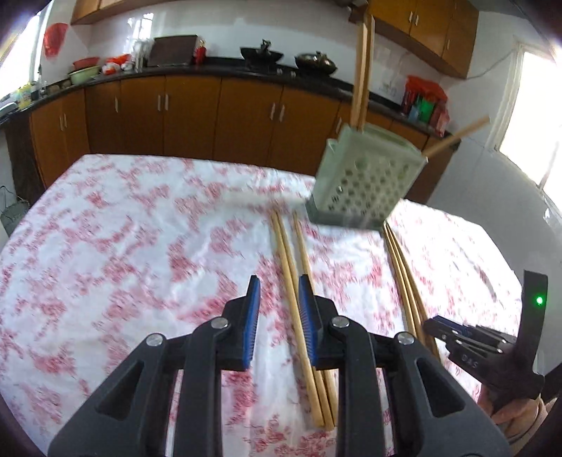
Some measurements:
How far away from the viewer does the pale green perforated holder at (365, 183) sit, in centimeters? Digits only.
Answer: 25.7
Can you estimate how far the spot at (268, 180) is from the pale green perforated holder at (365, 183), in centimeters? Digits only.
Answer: 16.6
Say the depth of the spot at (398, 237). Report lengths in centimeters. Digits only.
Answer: 32.9
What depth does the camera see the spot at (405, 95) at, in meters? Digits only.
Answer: 1.482
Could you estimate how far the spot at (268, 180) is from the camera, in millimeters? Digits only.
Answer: 358
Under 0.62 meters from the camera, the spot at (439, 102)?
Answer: No
